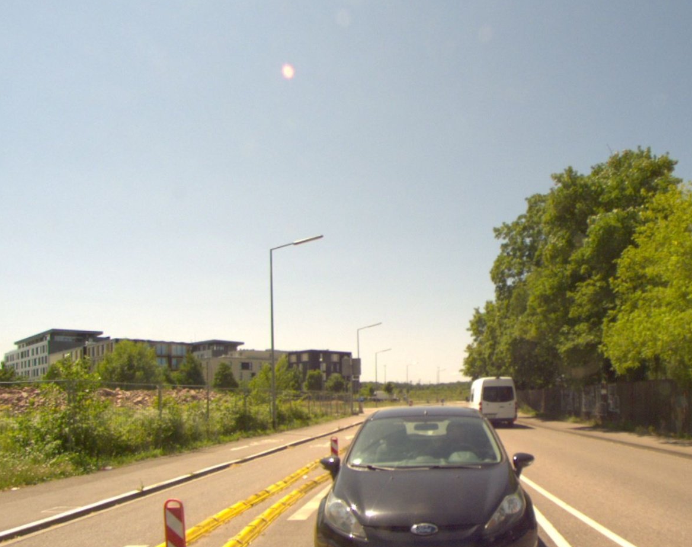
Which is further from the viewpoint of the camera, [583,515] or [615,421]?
[615,421]

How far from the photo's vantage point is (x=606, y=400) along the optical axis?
75.6 feet

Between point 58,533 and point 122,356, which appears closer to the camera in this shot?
point 58,533

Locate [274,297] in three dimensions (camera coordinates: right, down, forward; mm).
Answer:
(-3029, 1245, 25650)

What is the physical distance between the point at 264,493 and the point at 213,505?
110 cm

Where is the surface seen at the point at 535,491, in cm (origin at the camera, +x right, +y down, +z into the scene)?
(325, 367, 835)

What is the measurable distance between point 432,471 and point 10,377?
7372cm

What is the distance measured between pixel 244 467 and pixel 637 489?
31.3 feet

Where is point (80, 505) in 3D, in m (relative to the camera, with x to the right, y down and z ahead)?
(-4.18, 3.72, 8.85)

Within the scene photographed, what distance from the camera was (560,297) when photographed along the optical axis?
76.4ft

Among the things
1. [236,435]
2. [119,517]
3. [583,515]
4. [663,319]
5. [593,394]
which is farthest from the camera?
[593,394]

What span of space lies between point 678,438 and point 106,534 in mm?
17212

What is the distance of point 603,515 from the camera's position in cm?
645

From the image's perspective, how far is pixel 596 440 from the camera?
59.0 feet

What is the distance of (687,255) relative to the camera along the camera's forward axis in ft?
45.5

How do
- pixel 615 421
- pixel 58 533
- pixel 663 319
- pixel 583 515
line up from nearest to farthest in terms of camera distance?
pixel 583 515 → pixel 58 533 → pixel 663 319 → pixel 615 421

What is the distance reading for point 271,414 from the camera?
26529mm

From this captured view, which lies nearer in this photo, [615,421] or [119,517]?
[119,517]

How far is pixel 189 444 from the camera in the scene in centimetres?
1756

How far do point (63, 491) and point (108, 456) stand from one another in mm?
3522

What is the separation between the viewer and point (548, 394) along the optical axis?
35.5 meters

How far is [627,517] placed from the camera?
20.8 ft

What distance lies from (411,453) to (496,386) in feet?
66.0
